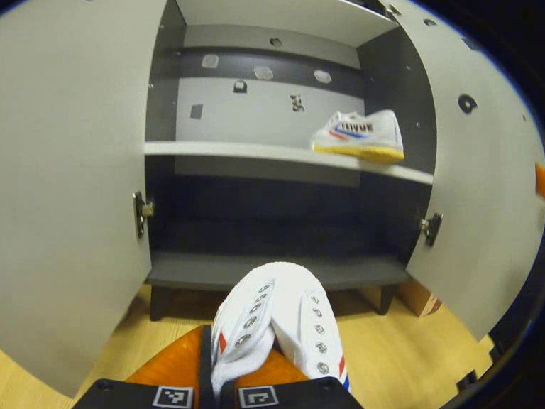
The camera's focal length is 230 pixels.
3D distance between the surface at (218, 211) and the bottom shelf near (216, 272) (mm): 179
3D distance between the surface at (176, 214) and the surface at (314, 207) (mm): 284
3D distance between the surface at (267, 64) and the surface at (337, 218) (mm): 384
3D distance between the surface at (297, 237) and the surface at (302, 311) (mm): 303
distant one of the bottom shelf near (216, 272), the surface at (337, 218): surface at (337, 218)
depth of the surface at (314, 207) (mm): 476
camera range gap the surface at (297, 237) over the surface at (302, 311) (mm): 302
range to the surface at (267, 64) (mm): 357
